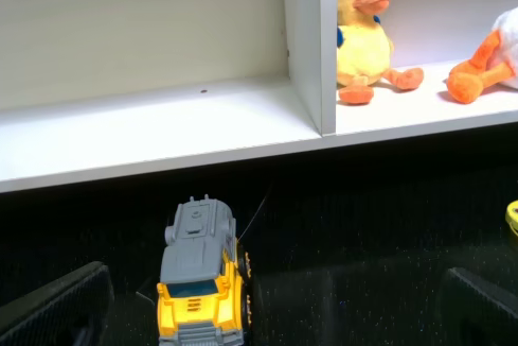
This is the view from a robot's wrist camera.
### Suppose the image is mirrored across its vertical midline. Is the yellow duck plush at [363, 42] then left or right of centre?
Left

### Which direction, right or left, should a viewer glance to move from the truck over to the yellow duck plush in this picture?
Right

